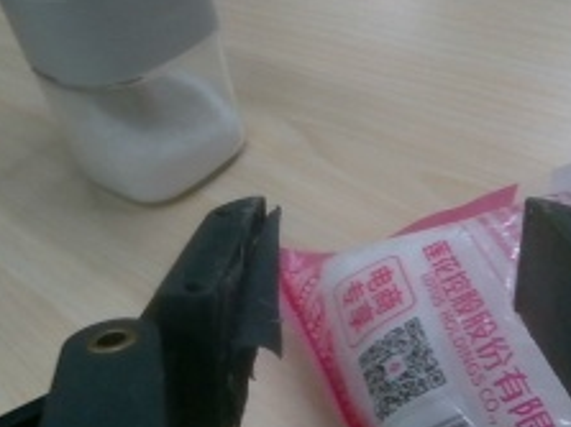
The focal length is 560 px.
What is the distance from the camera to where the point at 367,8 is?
407 millimetres

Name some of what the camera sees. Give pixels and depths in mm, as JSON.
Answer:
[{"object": "pink-printed bag", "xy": [464, 379], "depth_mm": 129}]

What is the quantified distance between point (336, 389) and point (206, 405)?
0.101m

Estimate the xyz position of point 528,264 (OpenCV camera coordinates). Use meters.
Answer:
(0.043, 0.009, 0.094)

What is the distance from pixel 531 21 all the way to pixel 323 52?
14.3cm

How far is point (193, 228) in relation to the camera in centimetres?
25.6

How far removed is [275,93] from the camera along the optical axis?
334mm

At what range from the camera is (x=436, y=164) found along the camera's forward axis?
0.263m

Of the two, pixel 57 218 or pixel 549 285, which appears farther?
pixel 57 218

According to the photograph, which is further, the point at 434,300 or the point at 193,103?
the point at 193,103

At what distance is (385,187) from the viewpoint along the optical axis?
257 mm

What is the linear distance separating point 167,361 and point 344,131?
23.7 cm

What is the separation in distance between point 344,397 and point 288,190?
0.408 feet

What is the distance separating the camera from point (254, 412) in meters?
0.186

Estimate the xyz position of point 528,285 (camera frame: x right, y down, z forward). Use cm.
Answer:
(4.3, 1.3, 9.4)

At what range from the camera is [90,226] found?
0.883 feet

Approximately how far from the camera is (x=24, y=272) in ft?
0.830

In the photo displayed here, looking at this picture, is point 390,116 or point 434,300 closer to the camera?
point 434,300
